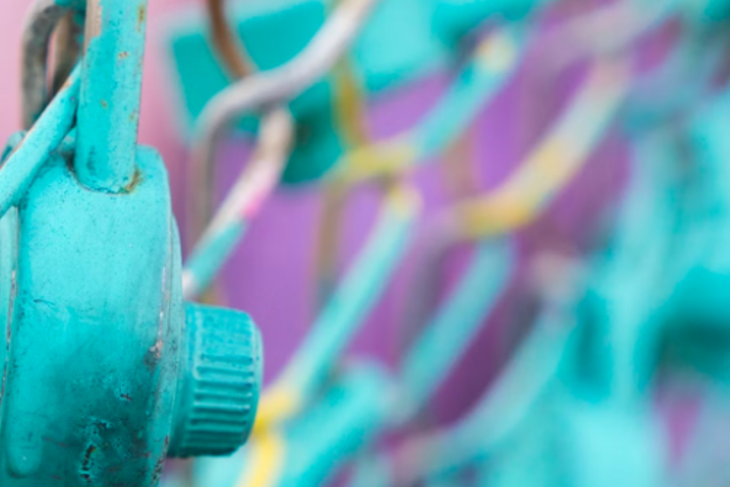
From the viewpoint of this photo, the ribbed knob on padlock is 16.8 cm away.
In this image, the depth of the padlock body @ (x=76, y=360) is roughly 14.6 cm.
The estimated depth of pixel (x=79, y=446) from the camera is 15.0 cm.
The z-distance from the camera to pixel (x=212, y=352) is 16.7 cm.
